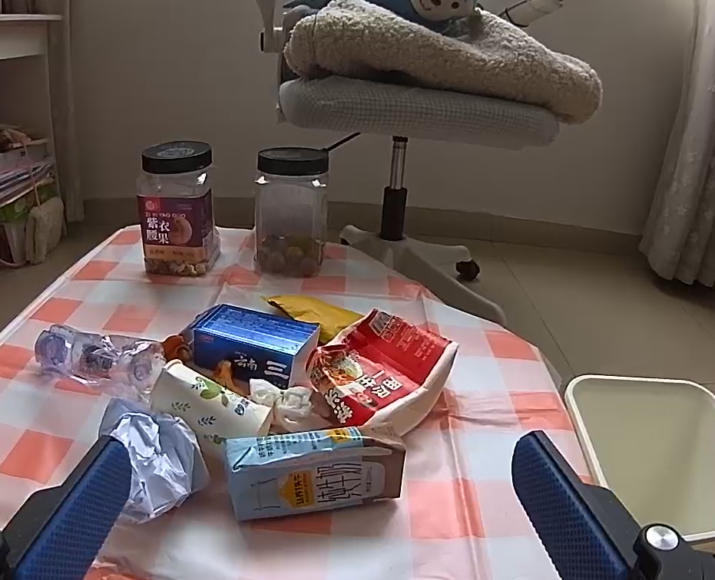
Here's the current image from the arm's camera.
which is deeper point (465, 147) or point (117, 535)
Point (465, 147).
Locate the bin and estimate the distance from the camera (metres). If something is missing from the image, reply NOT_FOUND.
(663, 454), 0.481 meters
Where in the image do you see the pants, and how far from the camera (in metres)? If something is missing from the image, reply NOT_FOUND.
NOT_FOUND
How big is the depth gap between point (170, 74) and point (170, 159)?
0.746 meters.
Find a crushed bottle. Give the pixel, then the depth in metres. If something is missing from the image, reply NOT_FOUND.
(94, 353), 0.331 meters
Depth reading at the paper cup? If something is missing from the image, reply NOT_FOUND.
0.311 meters.
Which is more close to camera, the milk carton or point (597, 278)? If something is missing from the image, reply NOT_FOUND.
The milk carton.
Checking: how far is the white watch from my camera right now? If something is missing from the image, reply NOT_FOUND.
NOT_FOUND
